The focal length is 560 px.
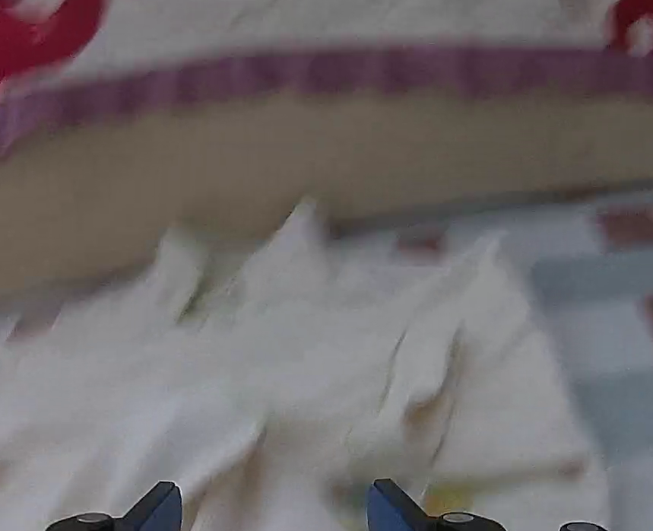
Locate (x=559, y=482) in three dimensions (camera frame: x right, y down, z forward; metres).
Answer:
(0.117, 0.101, 0.245)

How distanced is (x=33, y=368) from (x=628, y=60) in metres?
0.598

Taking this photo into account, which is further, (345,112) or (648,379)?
(345,112)

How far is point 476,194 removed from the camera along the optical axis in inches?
20.02

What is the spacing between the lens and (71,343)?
488 millimetres

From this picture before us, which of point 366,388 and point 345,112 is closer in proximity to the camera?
point 366,388

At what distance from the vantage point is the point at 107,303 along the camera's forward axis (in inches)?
20.88

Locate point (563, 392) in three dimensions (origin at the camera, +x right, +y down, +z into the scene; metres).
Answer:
(0.133, 0.066, 0.289)

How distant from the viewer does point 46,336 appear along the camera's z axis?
0.520 metres

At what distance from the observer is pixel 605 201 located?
1.577ft

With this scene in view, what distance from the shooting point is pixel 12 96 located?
42.0 centimetres

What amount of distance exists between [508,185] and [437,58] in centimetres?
14.3

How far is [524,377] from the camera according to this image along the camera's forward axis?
12.17 inches

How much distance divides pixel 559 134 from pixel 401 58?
156 mm

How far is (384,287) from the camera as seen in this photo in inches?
16.70

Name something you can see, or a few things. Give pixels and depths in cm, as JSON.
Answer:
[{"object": "cream garment", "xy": [280, 402], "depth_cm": 32.4}]

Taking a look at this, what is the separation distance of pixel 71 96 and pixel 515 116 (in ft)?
1.239

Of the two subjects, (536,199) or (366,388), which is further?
(536,199)
